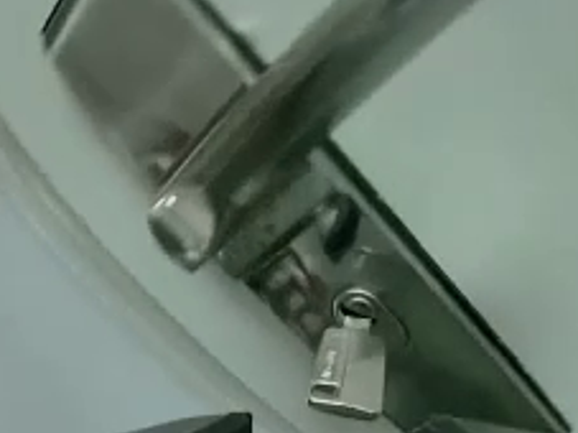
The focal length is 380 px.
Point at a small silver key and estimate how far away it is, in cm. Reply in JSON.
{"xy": [350, 357], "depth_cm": 13.1}
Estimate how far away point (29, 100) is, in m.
0.16
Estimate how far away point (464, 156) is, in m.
0.14
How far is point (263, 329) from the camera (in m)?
0.18
